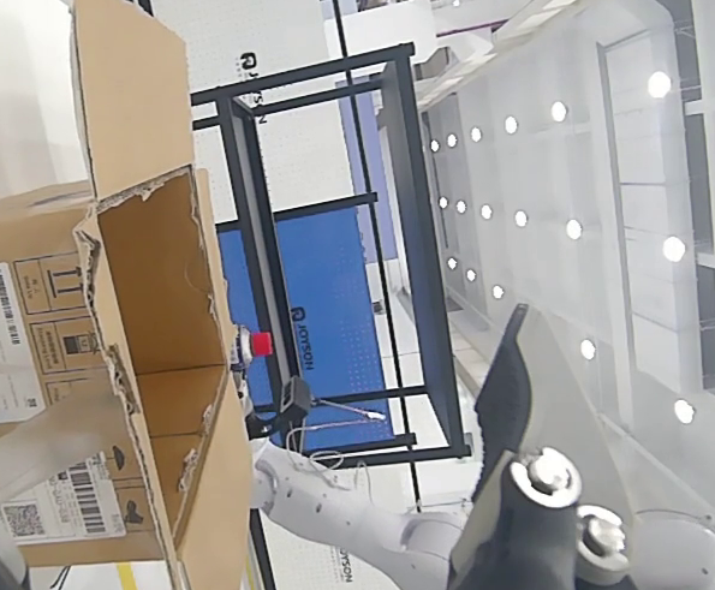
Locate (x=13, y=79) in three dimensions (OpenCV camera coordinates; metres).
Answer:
(-0.338, -0.217, 0.513)

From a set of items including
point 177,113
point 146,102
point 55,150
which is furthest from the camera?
point 55,150

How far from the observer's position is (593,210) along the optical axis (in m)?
5.526

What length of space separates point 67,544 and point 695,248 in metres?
5.206

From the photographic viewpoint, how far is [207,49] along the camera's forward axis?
10.071ft

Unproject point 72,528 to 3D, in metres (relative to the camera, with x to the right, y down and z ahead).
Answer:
(-0.179, 0.150, 0.338)

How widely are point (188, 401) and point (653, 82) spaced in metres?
5.114

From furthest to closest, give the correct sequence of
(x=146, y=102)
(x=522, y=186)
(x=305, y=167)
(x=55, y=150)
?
(x=522, y=186), (x=305, y=167), (x=55, y=150), (x=146, y=102)

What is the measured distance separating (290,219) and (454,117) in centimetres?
383.1

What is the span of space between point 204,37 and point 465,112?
12.962 ft

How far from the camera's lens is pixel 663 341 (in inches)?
203.31

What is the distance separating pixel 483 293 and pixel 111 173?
6.524 meters

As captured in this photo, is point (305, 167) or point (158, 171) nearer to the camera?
point (158, 171)

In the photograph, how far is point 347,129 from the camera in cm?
321.5

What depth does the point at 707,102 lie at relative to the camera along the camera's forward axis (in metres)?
4.423

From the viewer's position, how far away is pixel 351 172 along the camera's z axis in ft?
10.698

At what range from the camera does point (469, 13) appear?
492.9 centimetres

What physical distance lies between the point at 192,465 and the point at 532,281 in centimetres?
614.3

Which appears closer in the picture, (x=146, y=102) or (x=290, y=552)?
(x=146, y=102)

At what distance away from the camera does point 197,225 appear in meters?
0.592

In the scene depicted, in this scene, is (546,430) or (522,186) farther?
(522,186)

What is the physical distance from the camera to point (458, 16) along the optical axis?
4.924 m

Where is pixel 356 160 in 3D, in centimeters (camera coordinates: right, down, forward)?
(-0.8, -75.2, 327.7)
